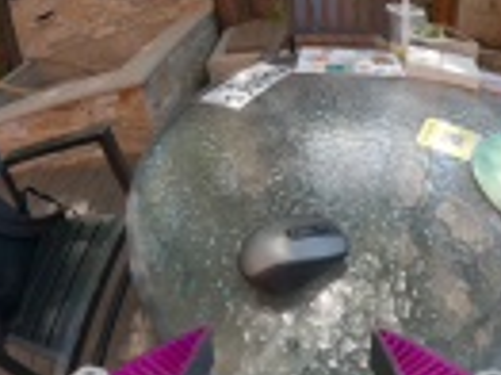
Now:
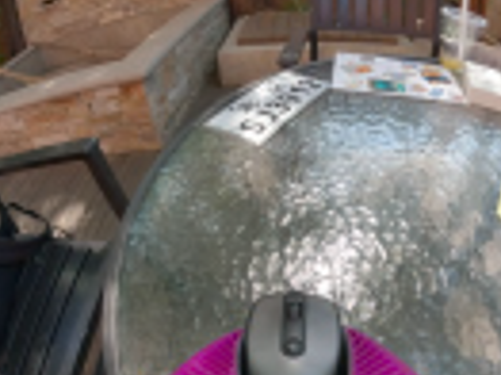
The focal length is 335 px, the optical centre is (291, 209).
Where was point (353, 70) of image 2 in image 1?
[314, 59]
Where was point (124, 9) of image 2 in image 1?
[116, 24]
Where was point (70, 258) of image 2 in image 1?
[82, 231]
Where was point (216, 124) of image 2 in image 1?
[206, 100]
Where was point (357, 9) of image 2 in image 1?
[329, 14]
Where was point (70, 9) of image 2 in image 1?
[64, 24]
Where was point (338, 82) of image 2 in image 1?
[301, 68]
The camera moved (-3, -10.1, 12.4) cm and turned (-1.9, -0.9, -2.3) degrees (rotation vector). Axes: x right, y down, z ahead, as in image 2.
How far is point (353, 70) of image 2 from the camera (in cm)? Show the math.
Same point in image 1: (314, 59)
Lens distortion: too large to triangulate
Depth ~ 50.5 cm
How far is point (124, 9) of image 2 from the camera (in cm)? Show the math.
Same point in image 1: (116, 24)
Lens distortion: too large to triangulate
Depth ~ 259.9 cm
